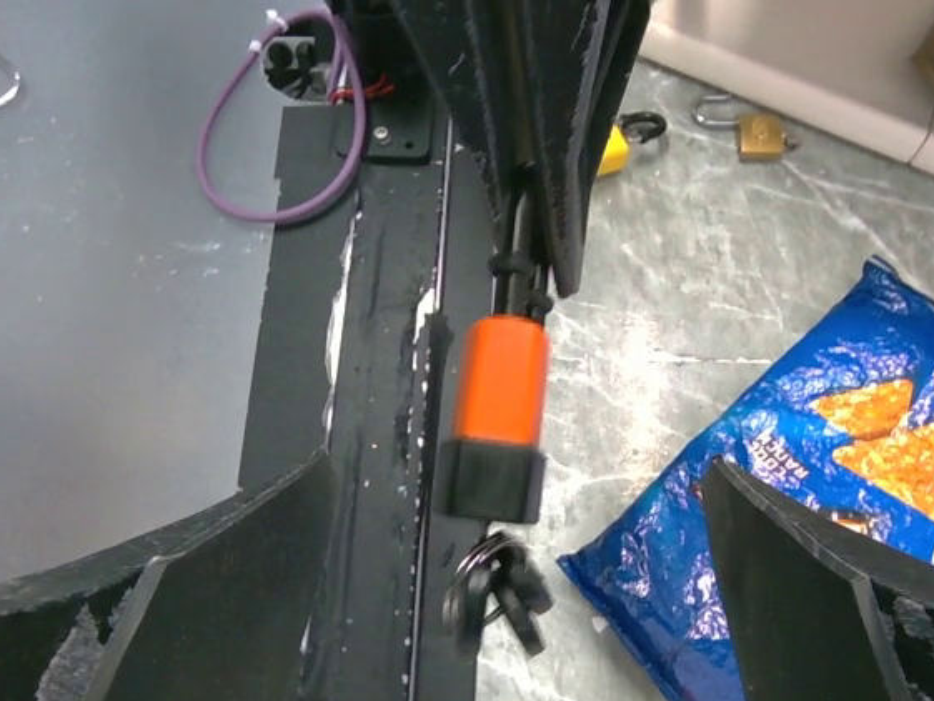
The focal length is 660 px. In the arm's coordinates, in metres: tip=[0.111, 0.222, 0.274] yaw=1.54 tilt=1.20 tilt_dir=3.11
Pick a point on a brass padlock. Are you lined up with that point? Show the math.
Brass padlock: pixel (765, 140)
Spot straight below the gripper: (515, 477)
Error right in the picture ~ 0.174 m
Error up in the picture ~ 0.310 m
Picture right, in the arm's axes = (cos(yaw), sin(yaw)) = (cos(1.54), sin(1.54)) = (0.031, 1.000)
Picture up, in the arm's axes = (-sin(yaw), cos(yaw)) = (-1.000, 0.031)
Move = error right * picture right + error up * picture up = 0.174 * (0.031, 1.000) + 0.310 * (-1.000, 0.031) = (-0.305, 0.184) m
Target = tip + move = (0.111, 0.222) + (-0.305, 0.184) = (-0.194, 0.406) m
Length of the move = sqrt((-0.305)**2 + 0.184**2) = 0.356 m
Lined up (within 0.02 m)? 0.356 >= 0.02, so no
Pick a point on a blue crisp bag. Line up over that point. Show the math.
Blue crisp bag: pixel (883, 423)
Spot straight below the gripper: (515, 477)
Error right in the picture ~ 0.216 m
Error up in the picture ~ 0.084 m
Picture right, in the arm's axes = (cos(yaw), sin(yaw)) = (cos(1.54), sin(1.54)) = (0.031, 1.000)
Picture up, in the arm's axes = (-sin(yaw), cos(yaw)) = (-1.000, 0.031)
Move = error right * picture right + error up * picture up = 0.216 * (0.031, 1.000) + 0.084 * (-1.000, 0.031) = (-0.077, 0.219) m
Target = tip + move = (0.111, 0.222) + (-0.077, 0.219) = (0.034, 0.441) m
Length of the move = sqrt((-0.077)**2 + 0.219**2) = 0.232 m
Lined up to begin with (within 0.02 m)? 0.232 >= 0.02, so no
